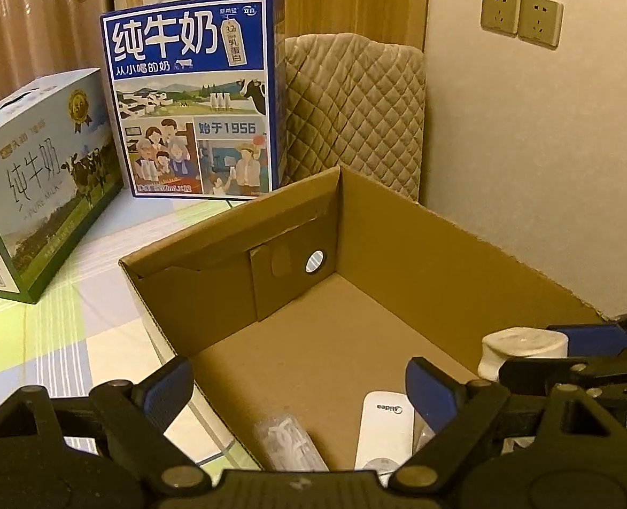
Comparing how far the white remote near x=386, y=431 and the open cardboard box near x=418, y=257 are from the camera, the farther is the open cardboard box.
Relative to the camera, point x=198, y=119 sits at a depth of 47.9 centimetres.
In this image, the depth of point x=1, y=150 is roughly 30.7 centimetres.
The camera sees point x=315, y=96 at a depth of 62.4 centimetres.
The open cardboard box near x=418, y=257 lies at a distance from the white remote near x=386, y=431 of about 14.6 centimetres.
The segment joining point x=1, y=150 and point x=315, y=96 has a length of 47.6 centimetres.
When point x=527, y=303 and point x=217, y=363 are compared by camera distance, the farther is point x=217, y=363.
Of point x=537, y=205 and point x=208, y=339, the more remote from the camera is point x=537, y=205.
